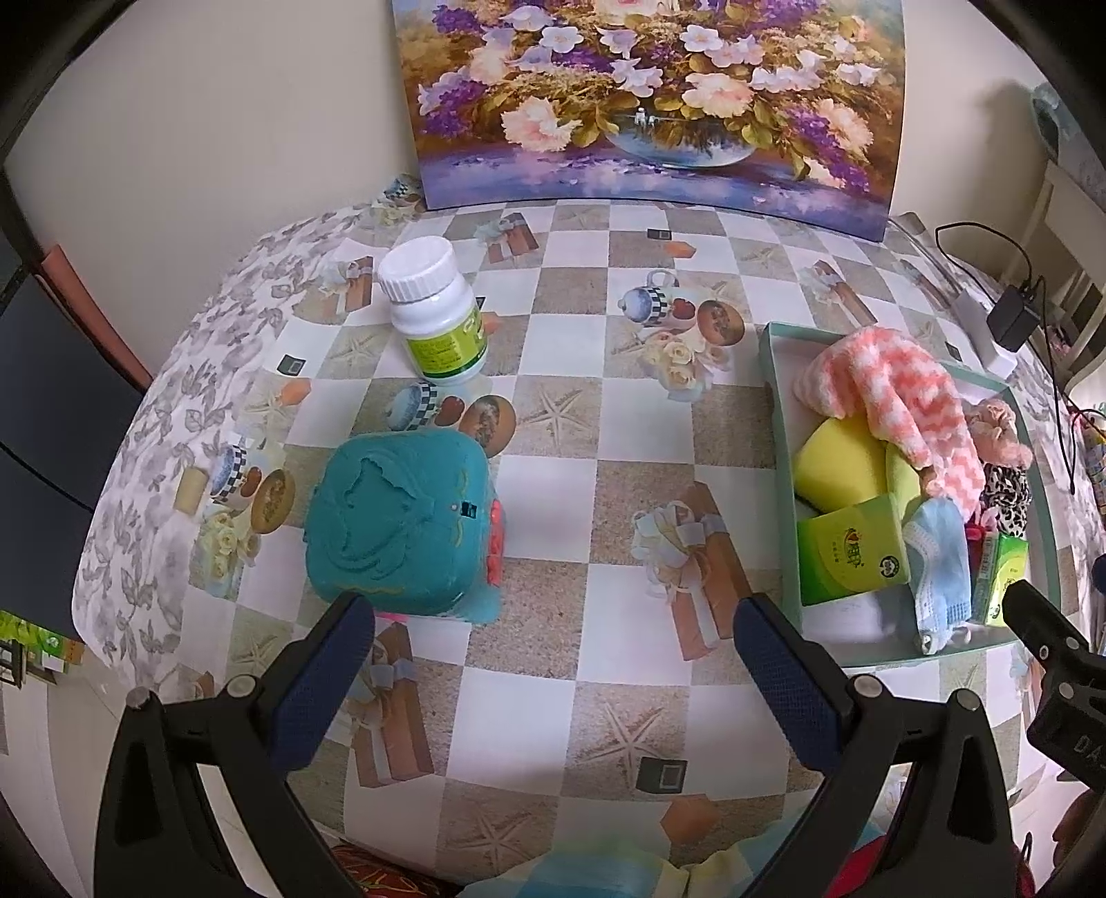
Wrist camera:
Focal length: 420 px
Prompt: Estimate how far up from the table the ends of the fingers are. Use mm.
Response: 100 millimetres

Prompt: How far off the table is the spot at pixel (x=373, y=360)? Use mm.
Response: 0 millimetres

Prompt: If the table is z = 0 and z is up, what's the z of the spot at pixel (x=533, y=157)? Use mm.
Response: 56 millimetres

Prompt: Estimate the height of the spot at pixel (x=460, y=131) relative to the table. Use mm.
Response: 100 millimetres

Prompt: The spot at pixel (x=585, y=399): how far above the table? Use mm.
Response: 0 millimetres

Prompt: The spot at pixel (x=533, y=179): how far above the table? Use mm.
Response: 28 millimetres

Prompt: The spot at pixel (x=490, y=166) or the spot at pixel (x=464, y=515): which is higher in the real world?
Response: The spot at pixel (x=464, y=515)

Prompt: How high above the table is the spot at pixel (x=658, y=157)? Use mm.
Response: 56 millimetres

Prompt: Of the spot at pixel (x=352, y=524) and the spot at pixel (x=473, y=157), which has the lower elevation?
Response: The spot at pixel (x=473, y=157)

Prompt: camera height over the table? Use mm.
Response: 231 millimetres

